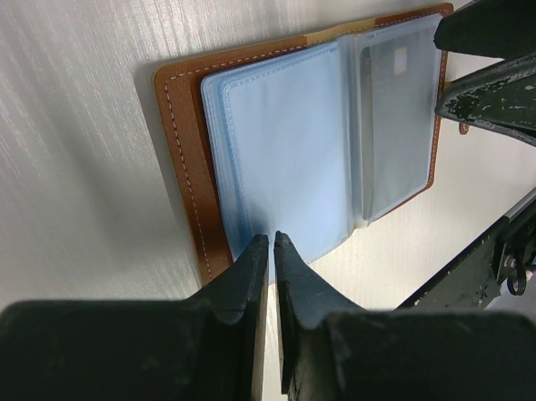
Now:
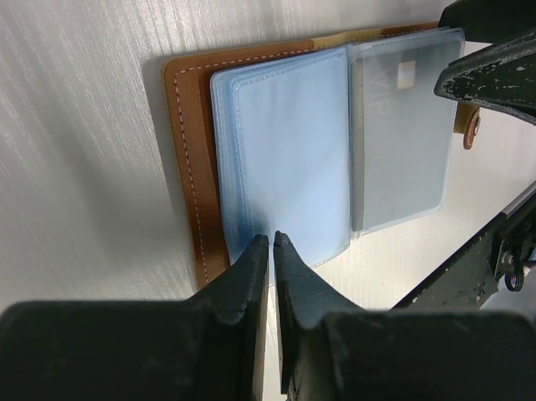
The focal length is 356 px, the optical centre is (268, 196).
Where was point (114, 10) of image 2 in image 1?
[122, 12]
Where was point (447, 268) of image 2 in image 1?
[449, 271]
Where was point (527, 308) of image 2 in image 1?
[530, 312]
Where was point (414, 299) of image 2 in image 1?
[416, 302]
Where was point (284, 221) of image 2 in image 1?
[284, 220]
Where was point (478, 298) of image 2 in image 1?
[480, 301]
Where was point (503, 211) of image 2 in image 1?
[506, 215]
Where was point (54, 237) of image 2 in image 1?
[62, 234]
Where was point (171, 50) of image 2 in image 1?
[178, 51]
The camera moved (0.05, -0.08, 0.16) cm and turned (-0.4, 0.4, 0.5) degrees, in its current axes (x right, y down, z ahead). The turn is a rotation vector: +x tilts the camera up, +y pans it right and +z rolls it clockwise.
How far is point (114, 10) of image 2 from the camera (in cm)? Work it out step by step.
Same point in image 1: (122, 12)
Lens distortion: small
Corrected for the turn = (122, 12) rotated by (0.4, -0.4, -0.5) degrees = (117, 10)
Shift in x = 117 - 114 = 3 px, too small to triangulate
Depth ≈ 9.3 cm
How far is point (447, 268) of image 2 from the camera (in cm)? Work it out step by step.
Same point in image 1: (449, 271)
Lens distortion: small
Corrected for the turn = (449, 271) rotated by (0.4, -0.4, -0.5) degrees = (446, 267)
Shift in x = 446 - 447 = -1 px, too small to triangulate
Depth ≈ 30.7 cm
